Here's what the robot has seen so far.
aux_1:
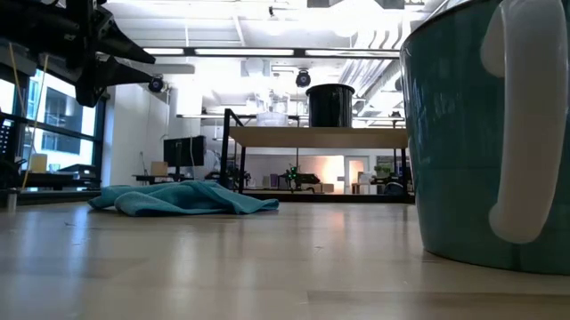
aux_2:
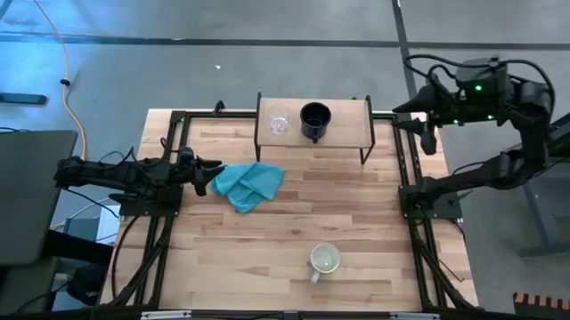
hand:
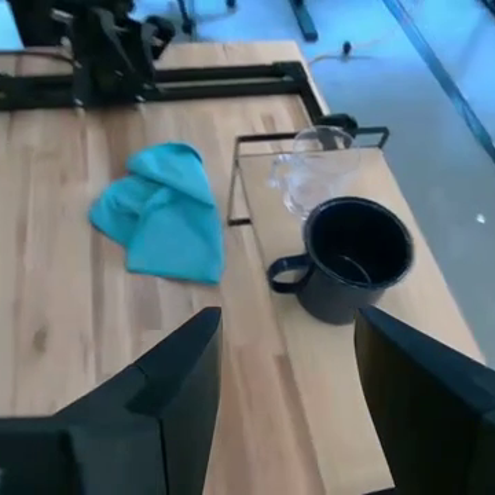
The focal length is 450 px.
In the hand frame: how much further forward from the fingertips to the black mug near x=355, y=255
The black mug near x=355, y=255 is 340 mm ahead.

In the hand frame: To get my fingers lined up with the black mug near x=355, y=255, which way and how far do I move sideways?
Should be 97 mm to the right.

